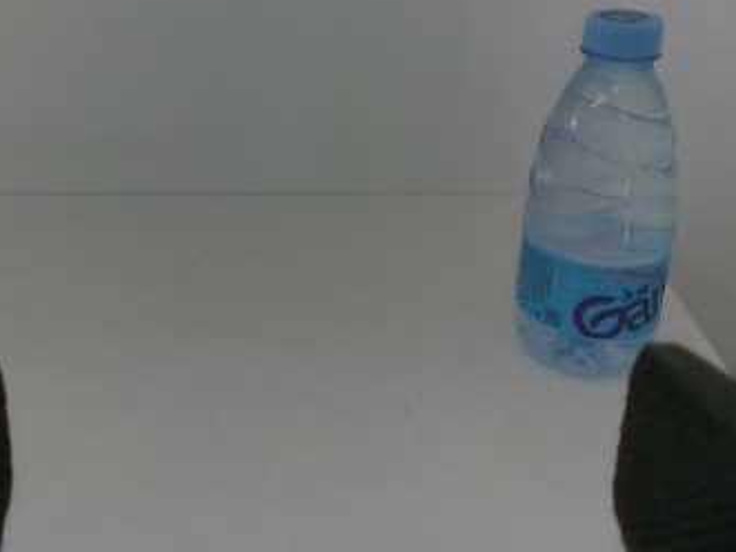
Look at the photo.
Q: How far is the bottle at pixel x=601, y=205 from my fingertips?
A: 34.9 centimetres
